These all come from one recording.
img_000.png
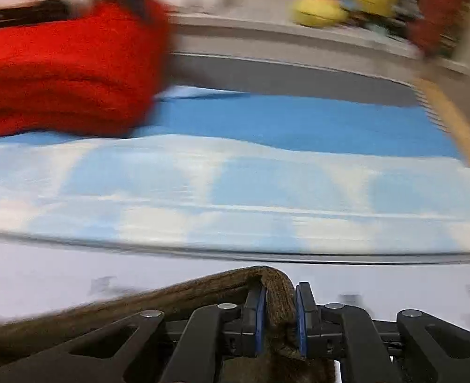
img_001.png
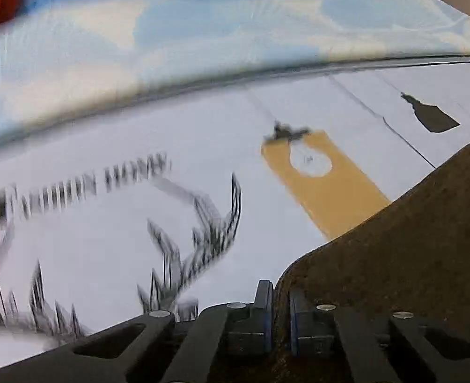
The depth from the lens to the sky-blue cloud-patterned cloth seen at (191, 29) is 39 centimeters.
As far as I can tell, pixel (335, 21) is 46 centimeters from the camera.
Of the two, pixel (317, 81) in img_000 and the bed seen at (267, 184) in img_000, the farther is pixel (317, 81) in img_000.
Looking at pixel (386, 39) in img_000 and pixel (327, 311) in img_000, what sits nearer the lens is pixel (327, 311) in img_000.
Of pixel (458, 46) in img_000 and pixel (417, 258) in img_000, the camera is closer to pixel (417, 258) in img_000.
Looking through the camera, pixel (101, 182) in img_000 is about 65 centimeters away.
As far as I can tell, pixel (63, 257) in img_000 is 53 centimeters from the camera.
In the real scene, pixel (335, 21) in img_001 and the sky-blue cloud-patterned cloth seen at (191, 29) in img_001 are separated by 22 centimeters, point to point.
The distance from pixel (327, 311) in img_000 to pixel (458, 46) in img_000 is 133 centimeters.
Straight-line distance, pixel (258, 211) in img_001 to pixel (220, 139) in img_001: 7 centimeters.
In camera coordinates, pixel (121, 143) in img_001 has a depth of 24 centimeters.
